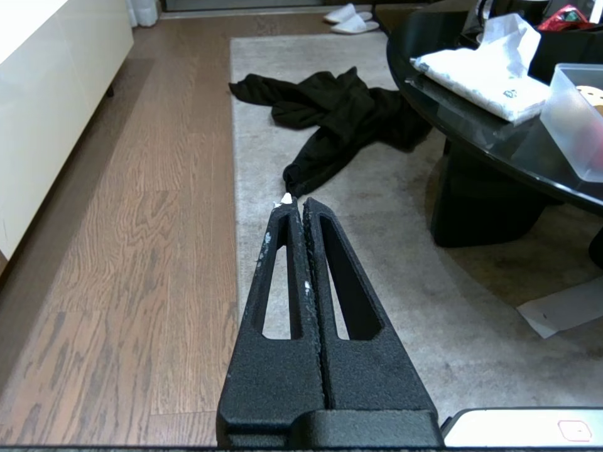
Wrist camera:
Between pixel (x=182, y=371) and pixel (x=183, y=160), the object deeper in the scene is pixel (x=183, y=160).
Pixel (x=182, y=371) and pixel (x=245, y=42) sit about 1.541 m from each other.
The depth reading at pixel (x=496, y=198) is 0.907 m.
